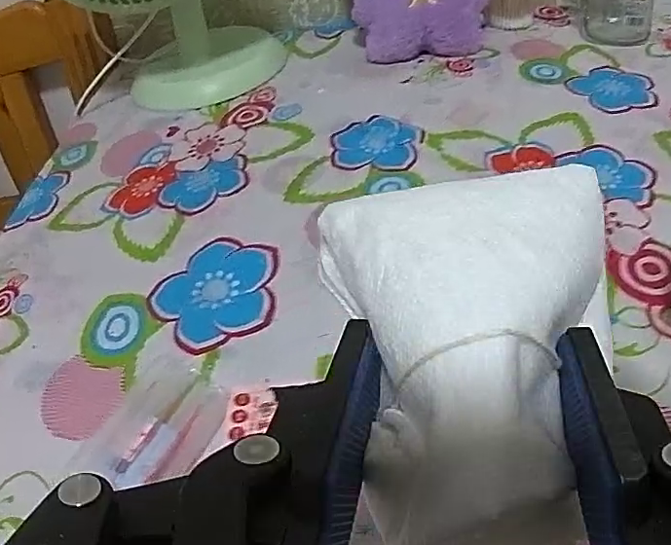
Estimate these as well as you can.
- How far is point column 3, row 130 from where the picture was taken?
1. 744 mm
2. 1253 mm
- 1
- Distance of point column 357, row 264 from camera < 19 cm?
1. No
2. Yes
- 2
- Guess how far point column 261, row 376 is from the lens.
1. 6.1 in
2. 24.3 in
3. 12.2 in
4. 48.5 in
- 3
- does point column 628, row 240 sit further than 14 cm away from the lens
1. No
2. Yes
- 2
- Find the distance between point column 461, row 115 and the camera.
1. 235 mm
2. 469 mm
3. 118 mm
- 2
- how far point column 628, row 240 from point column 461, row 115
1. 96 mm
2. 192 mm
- 2
